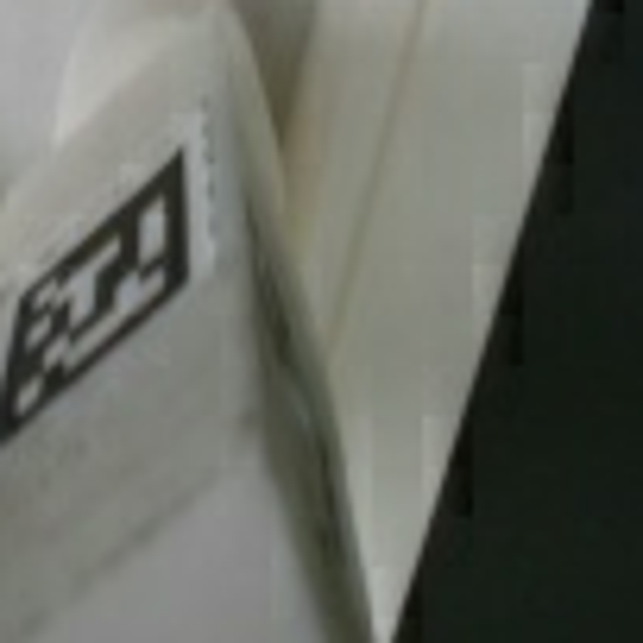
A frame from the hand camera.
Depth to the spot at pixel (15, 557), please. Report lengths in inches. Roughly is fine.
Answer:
3 inches.
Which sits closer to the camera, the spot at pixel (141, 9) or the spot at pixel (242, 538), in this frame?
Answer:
The spot at pixel (242, 538).
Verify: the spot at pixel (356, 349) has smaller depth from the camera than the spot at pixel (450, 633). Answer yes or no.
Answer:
Yes.
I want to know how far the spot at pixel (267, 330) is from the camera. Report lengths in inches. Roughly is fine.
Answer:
3 inches.
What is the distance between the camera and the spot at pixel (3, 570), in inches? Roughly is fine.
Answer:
3 inches.
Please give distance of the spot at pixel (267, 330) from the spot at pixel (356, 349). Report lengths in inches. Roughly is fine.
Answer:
3 inches.
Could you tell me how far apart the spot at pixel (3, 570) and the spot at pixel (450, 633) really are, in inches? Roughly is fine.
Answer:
5 inches.
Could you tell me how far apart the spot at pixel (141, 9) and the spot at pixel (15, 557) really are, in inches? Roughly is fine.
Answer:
3 inches.
